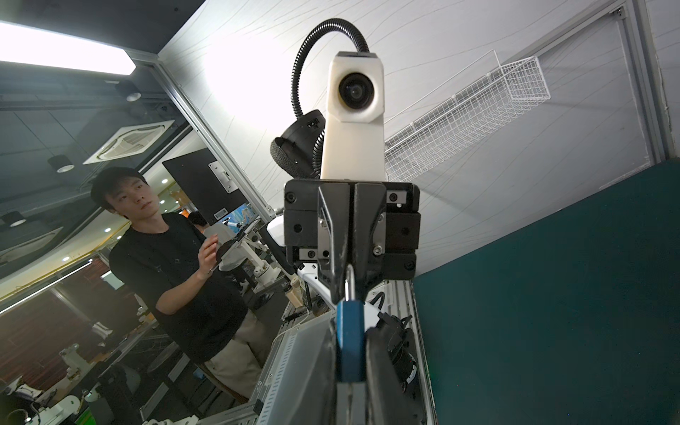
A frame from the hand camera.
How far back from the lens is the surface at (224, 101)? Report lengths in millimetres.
about 680 millimeters
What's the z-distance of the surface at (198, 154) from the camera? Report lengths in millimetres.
about 793 millimeters
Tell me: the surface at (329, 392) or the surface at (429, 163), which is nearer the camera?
the surface at (329, 392)
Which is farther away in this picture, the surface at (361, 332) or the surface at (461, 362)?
the surface at (461, 362)
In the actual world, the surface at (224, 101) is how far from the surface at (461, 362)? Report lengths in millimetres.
about 847 millimeters
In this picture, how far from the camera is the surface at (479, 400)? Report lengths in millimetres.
about 426 millimeters
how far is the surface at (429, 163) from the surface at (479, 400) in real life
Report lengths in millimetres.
about 497 millimeters
